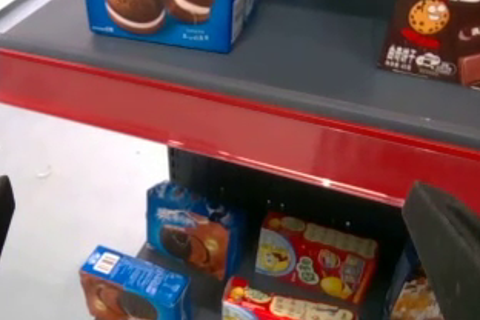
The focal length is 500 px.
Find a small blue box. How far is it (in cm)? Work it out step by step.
Location: (134, 293)
Edges: (80, 273), (188, 315)
Size in pixels = √((188 − 80)² + (315 − 273)²) = 116 px
Real size ≈ 13.8 cm
Distance = focal length × real size / size in pixels = 500 × 13.8 / 116 = 59.5 cm
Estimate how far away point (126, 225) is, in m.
1.503
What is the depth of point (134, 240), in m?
1.463
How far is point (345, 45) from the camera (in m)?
0.343
